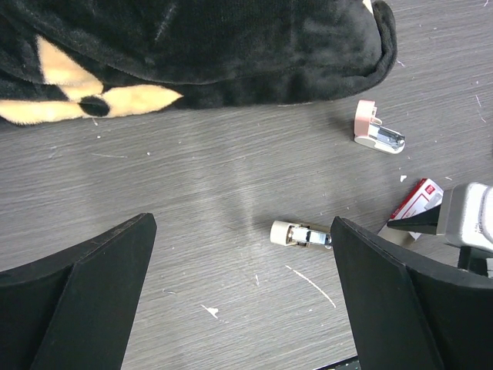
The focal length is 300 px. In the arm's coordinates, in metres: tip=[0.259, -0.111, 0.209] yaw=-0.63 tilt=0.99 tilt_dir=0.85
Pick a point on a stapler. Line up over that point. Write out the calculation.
Stapler: at (370, 134)
Spot straight below the gripper: (219, 217)
Offset right in the image ≈ 0.171 m
Offset up in the image ≈ 0.098 m
Image right, in the arm's axes = (cos(yaw), sin(yaw)) = (cos(-0.63), sin(-0.63)) = (0.808, -0.589)
Image up, in the arm's axes = (-sin(yaw), cos(yaw)) = (0.589, 0.808)
Move = offset right × image right + offset up × image up = 0.171 × (0.808, -0.589) + 0.098 × (0.589, 0.808) = (0.196, -0.022) m
Target = tip + move = (0.259, -0.111) + (0.196, -0.022) = (0.455, -0.133) m
Distance to move = √(0.196² + (-0.022)²) = 0.197 m
Lined up before the move (within 0.02 m)? 0.197 ≥ 0.02, so no
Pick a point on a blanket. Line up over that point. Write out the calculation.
Blanket: at (79, 58)
Spot straight below the gripper: (219, 217)
Offset right in the image ≈ -0.119 m
Offset up in the image ≈ 0.124 m
Image right, in the arm's axes = (cos(yaw), sin(yaw)) = (cos(-0.63), sin(-0.63)) = (0.808, -0.589)
Image up, in the arm's axes = (-sin(yaw), cos(yaw)) = (0.589, 0.808)
Move = offset right × image right + offset up × image up = -0.119 × (0.808, -0.589) + 0.124 × (0.589, 0.808) = (-0.023, 0.170) m
Target = tip + move = (0.259, -0.111) + (-0.023, 0.170) = (0.236, 0.059) m
Distance to move = √((-0.023)² + 0.170²) = 0.172 m
Lined up before the move (within 0.02 m)? 0.172 ≥ 0.02, so no
